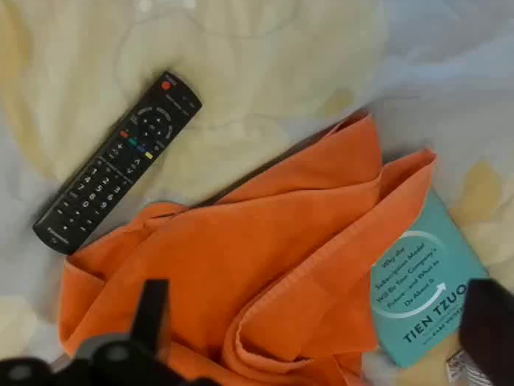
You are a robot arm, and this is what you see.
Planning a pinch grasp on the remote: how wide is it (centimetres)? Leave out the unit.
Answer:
4.9
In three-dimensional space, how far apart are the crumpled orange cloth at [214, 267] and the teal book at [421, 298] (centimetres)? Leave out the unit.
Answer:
26.7
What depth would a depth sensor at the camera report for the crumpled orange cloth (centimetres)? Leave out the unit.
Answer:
56.5
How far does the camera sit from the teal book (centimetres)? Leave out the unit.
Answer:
65.2
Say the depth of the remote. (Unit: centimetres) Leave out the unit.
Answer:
52.9
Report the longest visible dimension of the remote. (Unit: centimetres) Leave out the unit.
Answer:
21.1
